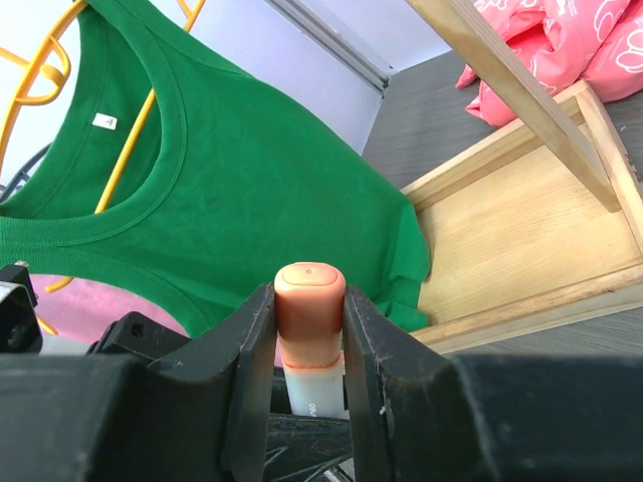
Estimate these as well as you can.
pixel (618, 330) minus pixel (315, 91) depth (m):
-0.473
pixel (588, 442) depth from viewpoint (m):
0.029
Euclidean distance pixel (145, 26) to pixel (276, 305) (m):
0.344
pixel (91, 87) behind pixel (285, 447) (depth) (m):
0.181
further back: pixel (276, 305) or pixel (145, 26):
pixel (145, 26)
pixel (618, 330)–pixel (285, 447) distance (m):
0.338
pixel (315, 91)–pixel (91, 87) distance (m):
0.546
